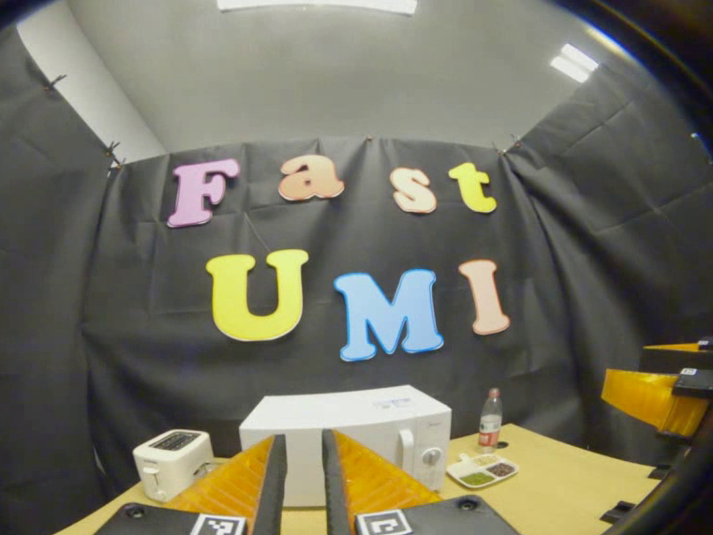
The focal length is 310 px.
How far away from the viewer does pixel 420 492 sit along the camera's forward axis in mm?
72

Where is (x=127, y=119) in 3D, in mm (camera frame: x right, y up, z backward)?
(-1786, 1522, -1673)

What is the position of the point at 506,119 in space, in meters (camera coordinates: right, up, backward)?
(1.509, 1.608, -2.263)

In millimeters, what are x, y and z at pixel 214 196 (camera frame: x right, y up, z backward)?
(-553, 340, -1073)

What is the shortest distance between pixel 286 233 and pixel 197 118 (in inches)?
84.41

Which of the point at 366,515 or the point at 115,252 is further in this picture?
the point at 115,252

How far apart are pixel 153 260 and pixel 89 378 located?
1.865ft

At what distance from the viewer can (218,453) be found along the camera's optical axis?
2.313 feet

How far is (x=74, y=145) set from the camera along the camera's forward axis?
2.343 ft

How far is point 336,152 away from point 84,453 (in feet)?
5.599

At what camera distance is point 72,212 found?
730 mm

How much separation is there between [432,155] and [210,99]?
1983 mm

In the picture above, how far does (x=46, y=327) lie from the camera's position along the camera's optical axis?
52.7 cm

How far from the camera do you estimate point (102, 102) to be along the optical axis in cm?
128.8

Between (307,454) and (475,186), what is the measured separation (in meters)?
1.405

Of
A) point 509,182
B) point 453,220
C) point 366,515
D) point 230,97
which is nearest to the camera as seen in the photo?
point 366,515

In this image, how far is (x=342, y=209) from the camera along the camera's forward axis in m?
1.140

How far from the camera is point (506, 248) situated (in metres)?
1.220

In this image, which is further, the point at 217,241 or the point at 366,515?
the point at 217,241

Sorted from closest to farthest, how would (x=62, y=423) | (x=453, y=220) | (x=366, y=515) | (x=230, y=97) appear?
1. (x=366, y=515)
2. (x=62, y=423)
3. (x=453, y=220)
4. (x=230, y=97)

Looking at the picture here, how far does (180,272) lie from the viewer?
91.2 centimetres

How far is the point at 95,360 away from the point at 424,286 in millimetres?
1226

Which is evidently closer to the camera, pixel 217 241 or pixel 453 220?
pixel 217 241
